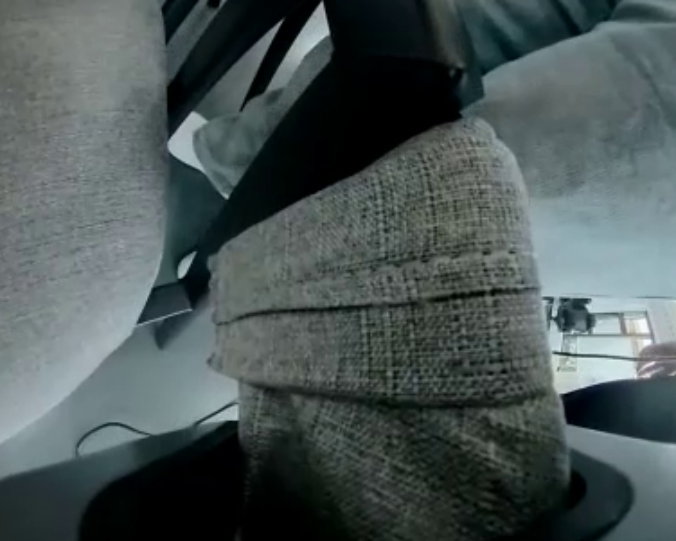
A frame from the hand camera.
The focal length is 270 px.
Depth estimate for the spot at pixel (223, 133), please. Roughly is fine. About 18 inches.
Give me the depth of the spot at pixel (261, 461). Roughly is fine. About 3 inches.
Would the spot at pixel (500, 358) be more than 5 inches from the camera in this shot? No.
